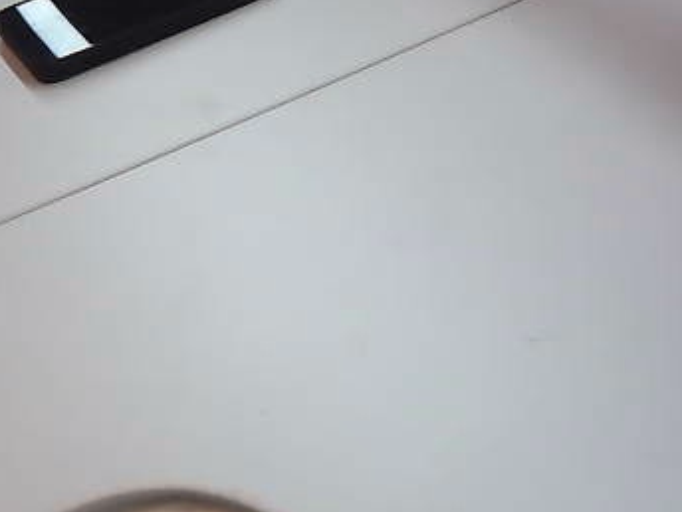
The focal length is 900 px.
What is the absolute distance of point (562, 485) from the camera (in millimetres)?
302

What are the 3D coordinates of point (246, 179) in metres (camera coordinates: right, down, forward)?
(-0.044, -0.036, 0.425)

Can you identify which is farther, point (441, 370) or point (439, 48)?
point (439, 48)

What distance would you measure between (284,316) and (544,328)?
10.0 centimetres

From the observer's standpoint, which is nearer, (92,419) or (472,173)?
(92,419)

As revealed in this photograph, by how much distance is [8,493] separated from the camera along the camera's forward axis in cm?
30.7

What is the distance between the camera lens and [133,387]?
0.338 m

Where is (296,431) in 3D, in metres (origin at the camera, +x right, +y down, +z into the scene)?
(-0.016, 0.063, 0.321)

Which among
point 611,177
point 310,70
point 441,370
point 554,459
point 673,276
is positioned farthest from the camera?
point 310,70

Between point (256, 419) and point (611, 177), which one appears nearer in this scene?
point (256, 419)

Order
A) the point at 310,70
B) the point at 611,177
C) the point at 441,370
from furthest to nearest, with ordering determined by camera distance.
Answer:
the point at 310,70 > the point at 611,177 > the point at 441,370

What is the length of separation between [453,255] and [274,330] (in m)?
0.083

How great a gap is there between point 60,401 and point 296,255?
4.58 inches

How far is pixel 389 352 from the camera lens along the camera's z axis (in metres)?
0.346

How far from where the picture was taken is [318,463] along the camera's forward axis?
1.021ft

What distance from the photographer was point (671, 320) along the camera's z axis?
0.351 m

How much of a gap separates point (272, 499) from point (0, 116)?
11.11 inches

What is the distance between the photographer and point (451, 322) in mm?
355

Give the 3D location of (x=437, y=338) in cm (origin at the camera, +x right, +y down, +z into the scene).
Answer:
(3.7, 3.2, 35.0)

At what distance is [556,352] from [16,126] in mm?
298

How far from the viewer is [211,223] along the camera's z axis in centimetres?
40.4

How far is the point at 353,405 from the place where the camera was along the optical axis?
1.077 ft

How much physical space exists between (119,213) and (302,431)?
152mm
